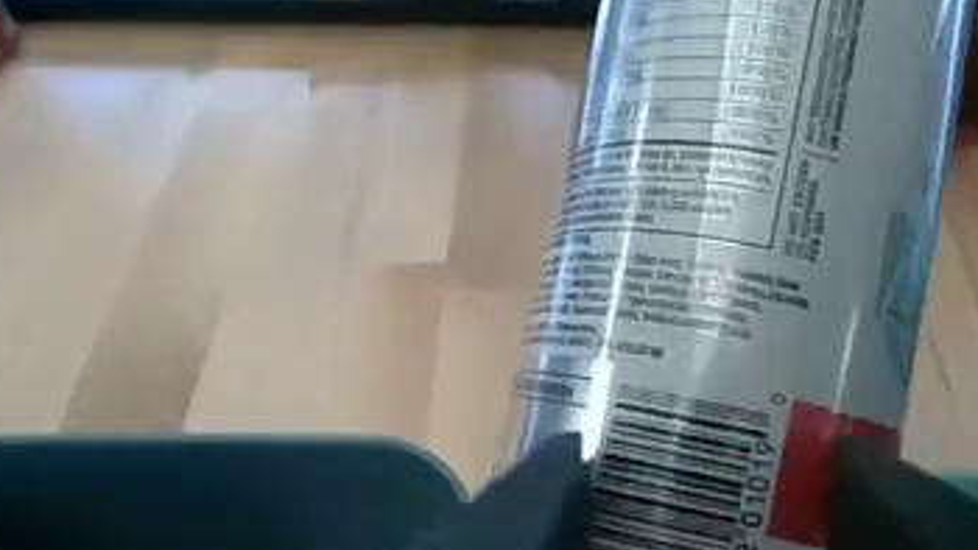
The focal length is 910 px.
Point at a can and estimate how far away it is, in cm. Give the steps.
Position in the image: (767, 230)
Edges: (549, 254), (924, 315)
Size in the image = sqrt((924 - 549)^2 + (315 - 254)^2) = 380 px
Actual size: about 4.8 cm
Distance from the camera = focal length * actual size / size in the image = 910 * 4.8 / 380 = 11.5 cm
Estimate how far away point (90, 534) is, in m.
0.276
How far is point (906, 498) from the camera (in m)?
0.084
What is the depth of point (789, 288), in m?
0.105
